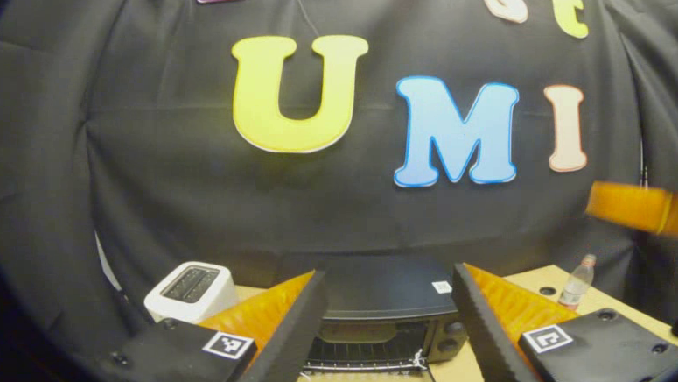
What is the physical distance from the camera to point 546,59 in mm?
603

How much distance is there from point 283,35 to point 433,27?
405 millimetres

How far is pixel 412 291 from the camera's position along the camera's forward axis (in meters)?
0.463

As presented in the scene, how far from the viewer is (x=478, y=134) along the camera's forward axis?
65.8 cm

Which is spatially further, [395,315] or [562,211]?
[562,211]

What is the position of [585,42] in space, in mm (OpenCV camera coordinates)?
(892, -580, 577)

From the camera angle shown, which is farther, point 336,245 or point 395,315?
point 336,245

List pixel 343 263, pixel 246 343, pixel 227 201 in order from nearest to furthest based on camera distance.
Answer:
1. pixel 246 343
2. pixel 343 263
3. pixel 227 201

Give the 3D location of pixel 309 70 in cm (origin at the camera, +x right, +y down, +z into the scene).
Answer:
(-8.2, -33.2, 63.2)

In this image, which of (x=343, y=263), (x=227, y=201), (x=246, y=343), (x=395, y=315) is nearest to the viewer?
(x=246, y=343)

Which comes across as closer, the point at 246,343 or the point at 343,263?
the point at 246,343

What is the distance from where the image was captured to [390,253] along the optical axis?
2.381 ft

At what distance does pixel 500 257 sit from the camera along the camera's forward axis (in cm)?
73.5

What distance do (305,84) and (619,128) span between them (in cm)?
116.1

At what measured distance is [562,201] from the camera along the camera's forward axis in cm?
69.9

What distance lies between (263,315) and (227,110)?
0.653m

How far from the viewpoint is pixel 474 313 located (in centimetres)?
9.8

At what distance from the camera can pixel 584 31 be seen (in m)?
0.566

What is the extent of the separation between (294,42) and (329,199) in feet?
1.506

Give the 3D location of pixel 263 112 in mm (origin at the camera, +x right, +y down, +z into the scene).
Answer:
(-188, -208, 641)

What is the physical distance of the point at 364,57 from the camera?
2.032 feet

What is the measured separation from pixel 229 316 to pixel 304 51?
69.0 cm

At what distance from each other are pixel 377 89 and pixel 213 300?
64.2 cm
